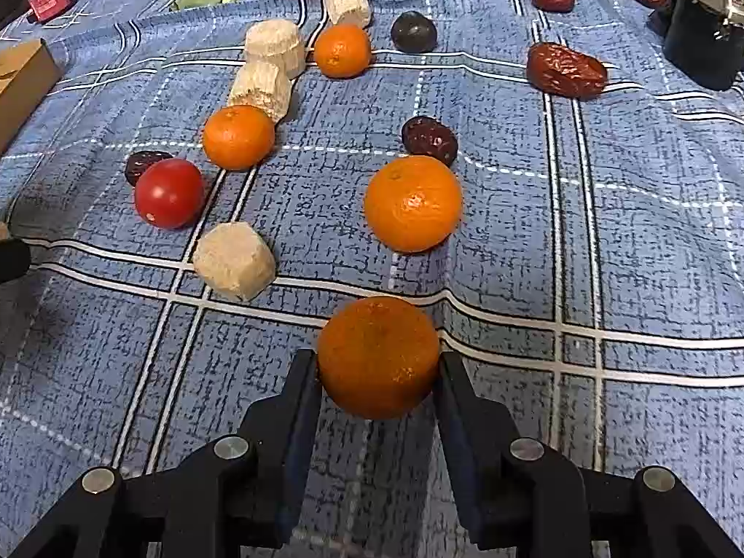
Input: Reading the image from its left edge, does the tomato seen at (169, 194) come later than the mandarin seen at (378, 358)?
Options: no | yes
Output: no
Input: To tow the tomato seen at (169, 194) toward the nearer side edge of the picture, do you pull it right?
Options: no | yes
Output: no
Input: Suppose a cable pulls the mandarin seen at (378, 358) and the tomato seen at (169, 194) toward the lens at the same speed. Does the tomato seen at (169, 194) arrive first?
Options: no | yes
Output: no
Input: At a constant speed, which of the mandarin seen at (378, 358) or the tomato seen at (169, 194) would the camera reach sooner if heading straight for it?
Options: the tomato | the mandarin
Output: the mandarin
